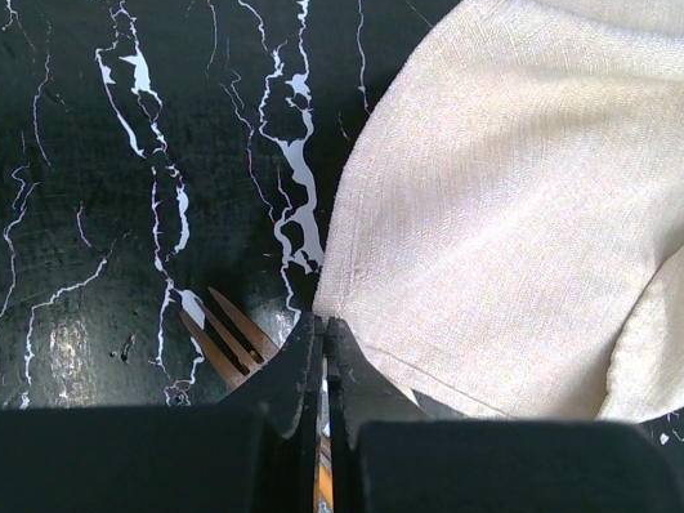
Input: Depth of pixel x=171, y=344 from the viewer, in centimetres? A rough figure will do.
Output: It's about 21 centimetres away.
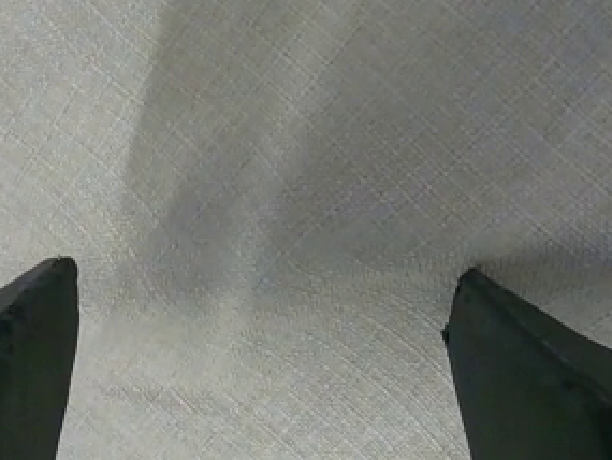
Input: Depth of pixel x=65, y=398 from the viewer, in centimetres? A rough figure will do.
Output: It's about 14 centimetres away.
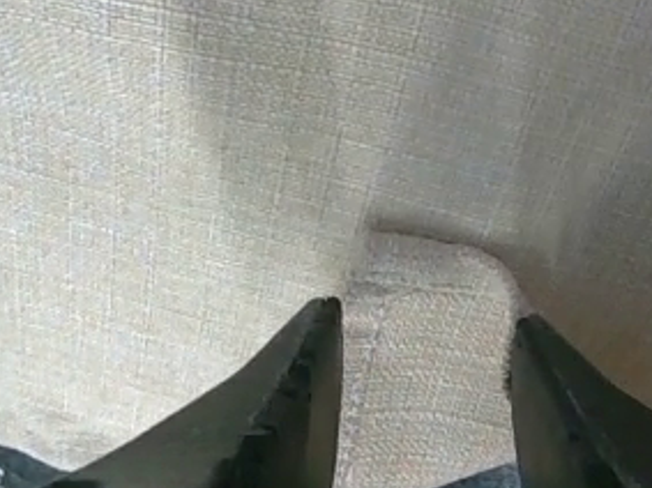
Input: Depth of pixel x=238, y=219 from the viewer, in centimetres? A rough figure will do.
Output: It's about 16 centimetres away.
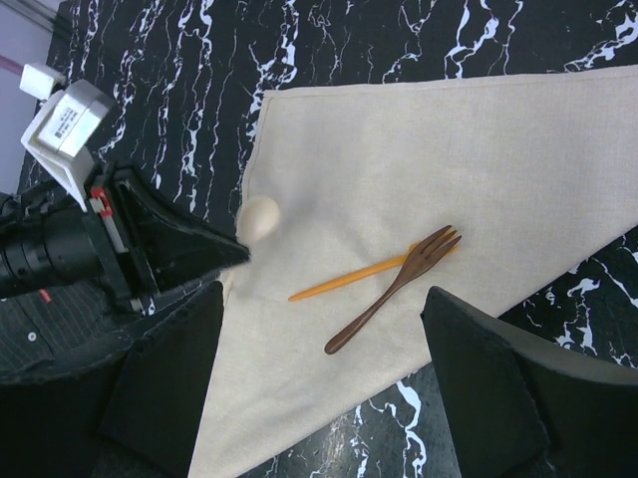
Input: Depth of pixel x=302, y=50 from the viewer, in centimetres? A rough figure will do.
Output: It's about 45 centimetres away.
